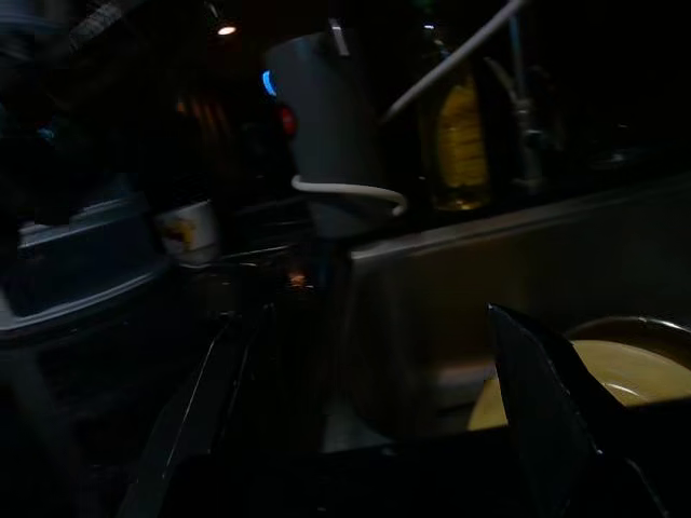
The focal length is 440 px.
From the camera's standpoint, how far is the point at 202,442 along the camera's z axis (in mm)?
67

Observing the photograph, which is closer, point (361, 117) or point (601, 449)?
point (601, 449)

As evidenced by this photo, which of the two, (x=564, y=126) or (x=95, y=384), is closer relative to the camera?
(x=95, y=384)

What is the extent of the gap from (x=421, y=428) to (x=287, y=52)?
1.418ft

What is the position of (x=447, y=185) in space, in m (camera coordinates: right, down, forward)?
(0.125, -0.083, 0.543)

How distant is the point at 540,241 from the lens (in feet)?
1.639

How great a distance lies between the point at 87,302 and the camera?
19.30 inches

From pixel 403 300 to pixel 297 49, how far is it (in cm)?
30.4

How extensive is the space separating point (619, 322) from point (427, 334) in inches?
7.78

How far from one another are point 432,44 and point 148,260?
0.421 metres

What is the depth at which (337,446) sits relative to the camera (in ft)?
0.751

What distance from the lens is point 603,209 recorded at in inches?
19.17

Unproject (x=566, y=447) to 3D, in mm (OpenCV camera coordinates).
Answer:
(36, 32, 72)

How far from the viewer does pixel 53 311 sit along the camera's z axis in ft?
1.574

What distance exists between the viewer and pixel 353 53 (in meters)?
0.483

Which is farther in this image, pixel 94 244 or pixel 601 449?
pixel 94 244

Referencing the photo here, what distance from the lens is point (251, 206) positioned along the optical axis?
645 millimetres

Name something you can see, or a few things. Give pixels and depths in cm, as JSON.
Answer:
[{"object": "yellow plate", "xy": [639, 372], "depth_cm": 38.2}, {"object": "grey kettle", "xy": [323, 131], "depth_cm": 50.0}]
